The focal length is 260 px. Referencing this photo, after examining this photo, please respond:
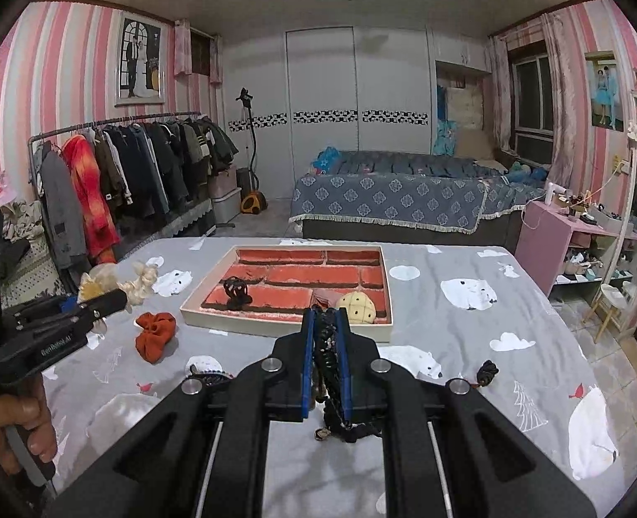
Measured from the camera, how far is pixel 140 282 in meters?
0.192

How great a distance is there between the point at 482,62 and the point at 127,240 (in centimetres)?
465.6

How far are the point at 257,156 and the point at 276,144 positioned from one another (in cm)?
33.9

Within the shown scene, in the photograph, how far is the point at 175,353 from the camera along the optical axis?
0.327 meters

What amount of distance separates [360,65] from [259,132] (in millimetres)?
1706

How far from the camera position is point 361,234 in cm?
164.9

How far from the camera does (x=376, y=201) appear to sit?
5.079 ft

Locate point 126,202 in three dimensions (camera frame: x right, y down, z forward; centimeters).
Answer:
(-127.7, -36.4, 132.0)

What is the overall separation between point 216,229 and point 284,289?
2646 mm

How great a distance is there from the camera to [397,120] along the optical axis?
2.969 metres

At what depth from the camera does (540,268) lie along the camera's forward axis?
1256 millimetres

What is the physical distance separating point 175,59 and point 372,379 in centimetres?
332.4

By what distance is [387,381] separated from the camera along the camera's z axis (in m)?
0.066

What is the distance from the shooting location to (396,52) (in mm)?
2468

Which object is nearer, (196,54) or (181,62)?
(181,62)

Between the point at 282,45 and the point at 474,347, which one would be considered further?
the point at 282,45

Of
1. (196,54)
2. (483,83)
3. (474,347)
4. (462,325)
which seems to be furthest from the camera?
(483,83)

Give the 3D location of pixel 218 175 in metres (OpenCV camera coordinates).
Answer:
(-1.155, -0.957, 2.703)

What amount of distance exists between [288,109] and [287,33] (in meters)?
1.215

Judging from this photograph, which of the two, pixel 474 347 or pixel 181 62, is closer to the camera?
pixel 474 347

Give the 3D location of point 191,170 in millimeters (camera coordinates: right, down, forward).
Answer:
(-1153, -792, 2024)

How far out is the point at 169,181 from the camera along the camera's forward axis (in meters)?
1.722

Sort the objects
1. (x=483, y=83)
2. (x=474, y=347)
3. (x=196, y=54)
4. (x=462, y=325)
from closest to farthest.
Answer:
1. (x=474, y=347)
2. (x=462, y=325)
3. (x=196, y=54)
4. (x=483, y=83)
